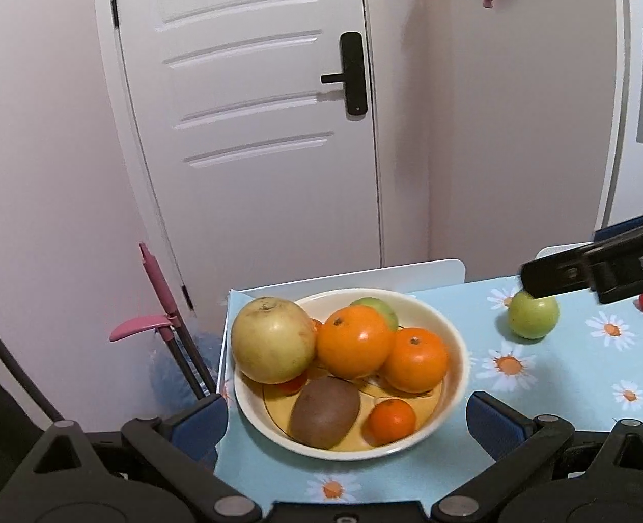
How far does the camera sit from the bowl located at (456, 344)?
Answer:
30.9 centimeters
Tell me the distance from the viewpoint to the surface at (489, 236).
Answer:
91.5 centimeters
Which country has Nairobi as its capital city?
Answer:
Kenya
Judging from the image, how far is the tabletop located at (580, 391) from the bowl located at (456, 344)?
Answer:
13.4 centimeters
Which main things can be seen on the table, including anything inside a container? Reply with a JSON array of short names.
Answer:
["bowl", "orange fruits", "green fruits", "brown oval fruit", "daisy-patterned tablecloth"]
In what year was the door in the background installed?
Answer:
Can't tell from the photo.
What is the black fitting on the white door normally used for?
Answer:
It is a handle used to open and close the door.
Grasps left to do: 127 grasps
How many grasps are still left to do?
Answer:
127 grasps
